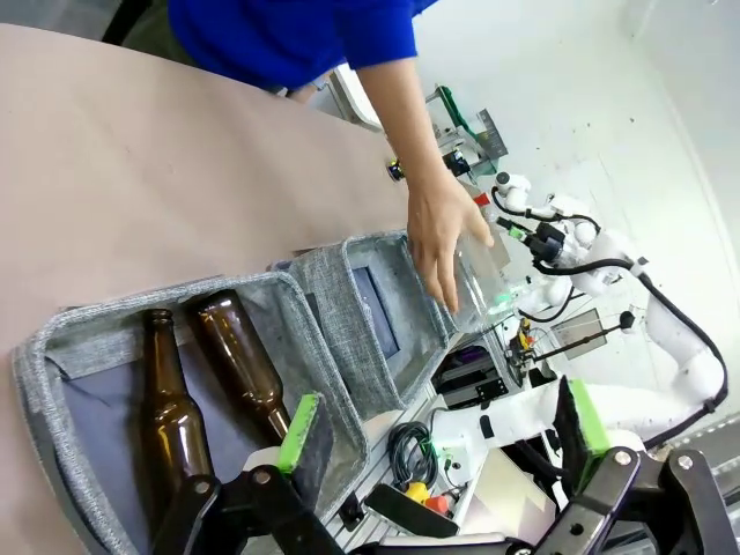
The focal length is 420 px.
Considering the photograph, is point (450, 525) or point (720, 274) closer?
point (450, 525)

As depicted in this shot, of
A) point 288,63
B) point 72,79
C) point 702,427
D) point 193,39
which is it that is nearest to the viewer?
point 72,79

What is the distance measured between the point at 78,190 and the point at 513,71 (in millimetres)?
3829

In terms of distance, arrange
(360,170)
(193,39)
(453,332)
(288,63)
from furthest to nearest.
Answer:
(360,170)
(453,332)
(288,63)
(193,39)

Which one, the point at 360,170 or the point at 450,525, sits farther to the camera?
the point at 360,170

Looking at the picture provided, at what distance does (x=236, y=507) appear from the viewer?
95 millimetres

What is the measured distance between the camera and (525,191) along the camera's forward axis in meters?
1.966

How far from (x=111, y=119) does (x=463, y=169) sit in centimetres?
220.1

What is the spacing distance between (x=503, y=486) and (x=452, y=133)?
183.7 centimetres

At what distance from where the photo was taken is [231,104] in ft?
1.914

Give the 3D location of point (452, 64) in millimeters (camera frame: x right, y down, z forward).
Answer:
(667, -1769, 3021)

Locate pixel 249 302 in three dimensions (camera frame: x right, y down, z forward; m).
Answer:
(-0.124, 0.019, 0.421)

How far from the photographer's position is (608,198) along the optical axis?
306.5 cm

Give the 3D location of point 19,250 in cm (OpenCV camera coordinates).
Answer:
(-28.1, -2.7, 25.1)

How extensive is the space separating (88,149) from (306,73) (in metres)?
0.469

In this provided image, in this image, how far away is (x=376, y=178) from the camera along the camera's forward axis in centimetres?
97.9

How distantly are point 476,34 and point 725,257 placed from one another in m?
2.665

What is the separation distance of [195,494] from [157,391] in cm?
23.0

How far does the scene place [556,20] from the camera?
2.609m

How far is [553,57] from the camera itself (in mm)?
3071

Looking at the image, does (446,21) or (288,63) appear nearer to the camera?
(288,63)

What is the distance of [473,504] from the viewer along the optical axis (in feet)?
3.082

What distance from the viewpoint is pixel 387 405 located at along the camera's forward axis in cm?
47.4
